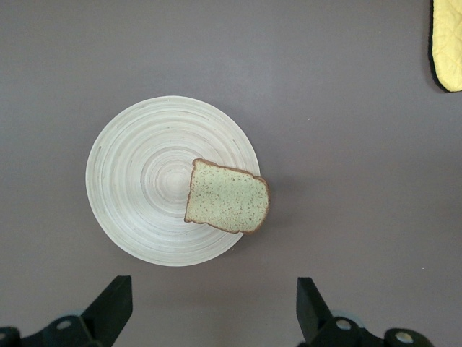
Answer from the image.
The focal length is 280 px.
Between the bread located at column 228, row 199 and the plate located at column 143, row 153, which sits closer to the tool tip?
bread
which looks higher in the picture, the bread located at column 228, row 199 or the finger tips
the bread located at column 228, row 199
